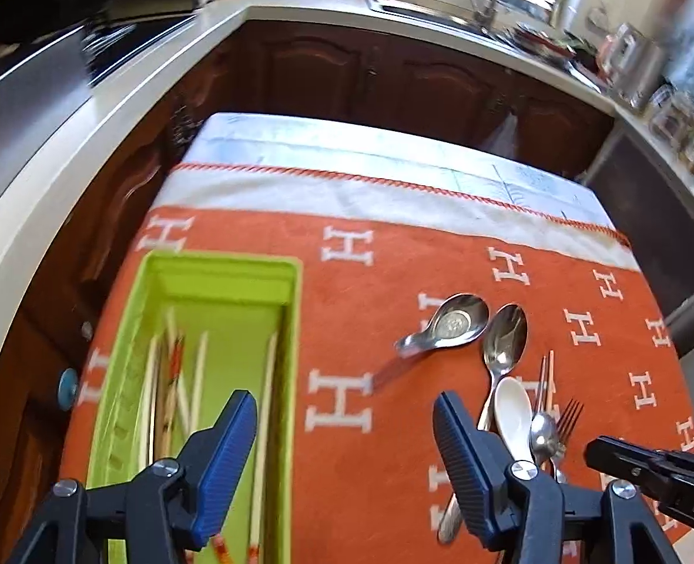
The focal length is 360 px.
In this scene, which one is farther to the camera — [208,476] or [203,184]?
[203,184]

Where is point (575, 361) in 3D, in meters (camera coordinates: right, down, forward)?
(0.227, 0.075, 0.302)

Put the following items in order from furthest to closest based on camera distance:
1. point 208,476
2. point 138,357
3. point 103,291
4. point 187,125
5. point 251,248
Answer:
point 187,125 → point 103,291 → point 251,248 → point 138,357 → point 208,476

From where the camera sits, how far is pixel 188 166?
37.3cm

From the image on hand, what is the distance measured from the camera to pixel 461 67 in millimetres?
794

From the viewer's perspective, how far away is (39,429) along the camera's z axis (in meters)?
0.215

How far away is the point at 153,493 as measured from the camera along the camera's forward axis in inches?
2.45

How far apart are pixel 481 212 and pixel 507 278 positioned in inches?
3.93

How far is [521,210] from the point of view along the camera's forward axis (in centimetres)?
43.2

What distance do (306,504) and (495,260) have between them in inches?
11.73

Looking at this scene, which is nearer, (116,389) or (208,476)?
(208,476)

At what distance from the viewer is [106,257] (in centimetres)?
34.6

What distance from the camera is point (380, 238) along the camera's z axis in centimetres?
35.0

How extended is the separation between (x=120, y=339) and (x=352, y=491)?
17.8cm

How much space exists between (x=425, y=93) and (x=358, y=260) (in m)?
0.750

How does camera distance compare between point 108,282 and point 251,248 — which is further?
point 108,282

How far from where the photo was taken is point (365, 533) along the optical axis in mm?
190

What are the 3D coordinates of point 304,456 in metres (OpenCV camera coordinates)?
(-0.028, 0.114, 0.216)

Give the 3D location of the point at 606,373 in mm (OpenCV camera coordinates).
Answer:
(275, 90, 300)

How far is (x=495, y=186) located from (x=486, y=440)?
45.3 cm

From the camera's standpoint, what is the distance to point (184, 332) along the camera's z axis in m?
0.251

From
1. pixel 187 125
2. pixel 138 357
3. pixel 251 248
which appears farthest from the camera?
pixel 187 125

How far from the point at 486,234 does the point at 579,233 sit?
186mm
